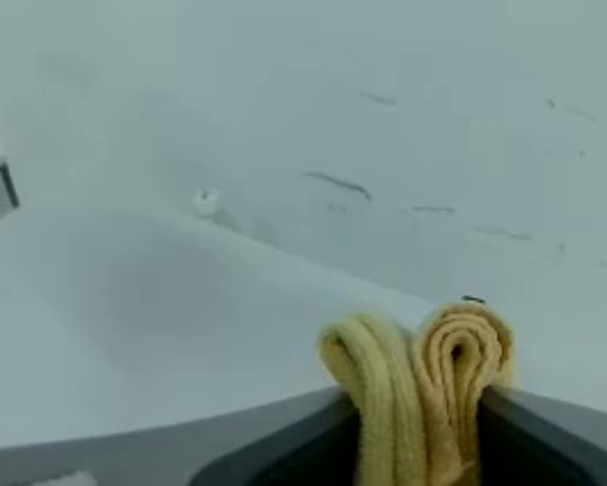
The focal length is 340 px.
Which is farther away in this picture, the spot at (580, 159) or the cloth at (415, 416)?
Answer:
the spot at (580, 159)
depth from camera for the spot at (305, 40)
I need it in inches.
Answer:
~11.8 inches
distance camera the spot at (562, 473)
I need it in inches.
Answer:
~2.0 inches
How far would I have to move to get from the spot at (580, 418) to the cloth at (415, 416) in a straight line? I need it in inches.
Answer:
~1.7 inches
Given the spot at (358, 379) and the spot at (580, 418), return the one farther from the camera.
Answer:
the spot at (358, 379)
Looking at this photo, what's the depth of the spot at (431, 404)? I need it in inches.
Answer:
~3.3 inches
